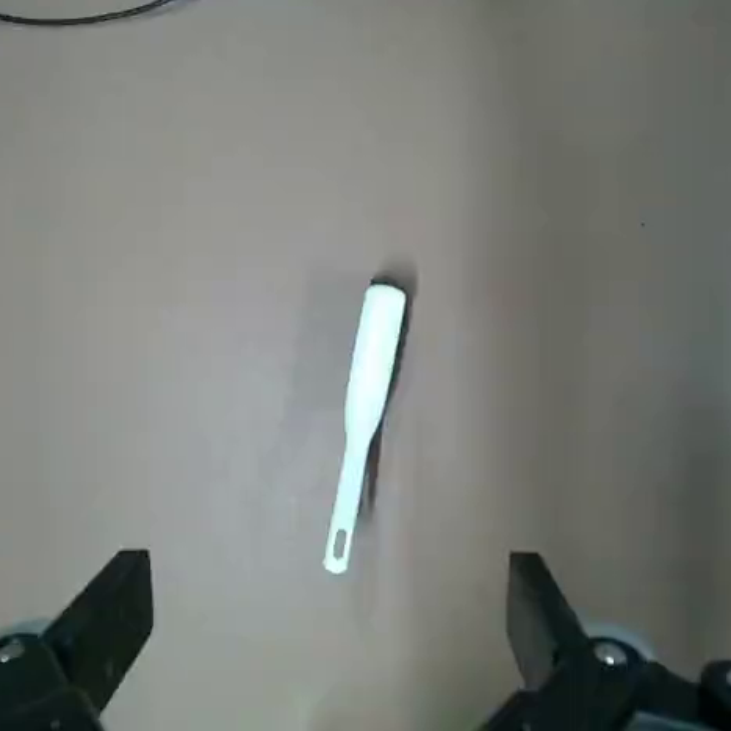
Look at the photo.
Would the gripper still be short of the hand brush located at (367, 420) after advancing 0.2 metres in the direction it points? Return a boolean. True
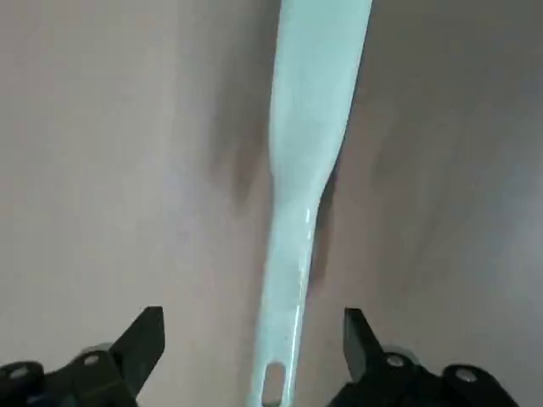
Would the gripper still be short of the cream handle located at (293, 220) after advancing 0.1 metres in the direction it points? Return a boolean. False
